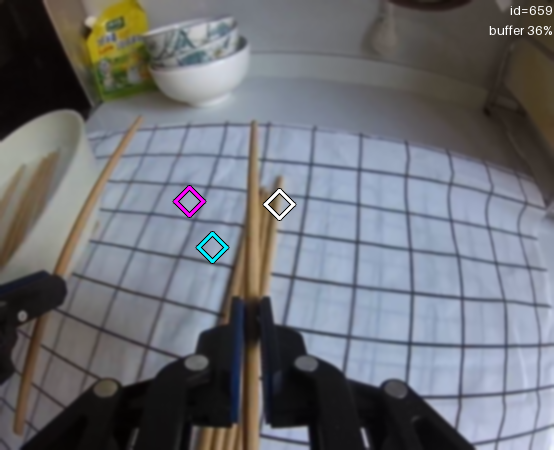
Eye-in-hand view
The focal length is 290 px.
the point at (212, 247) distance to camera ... 231 millimetres
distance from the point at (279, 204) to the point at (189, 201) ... 85 millimetres
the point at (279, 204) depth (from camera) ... 253 millimetres
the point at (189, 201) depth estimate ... 262 millimetres
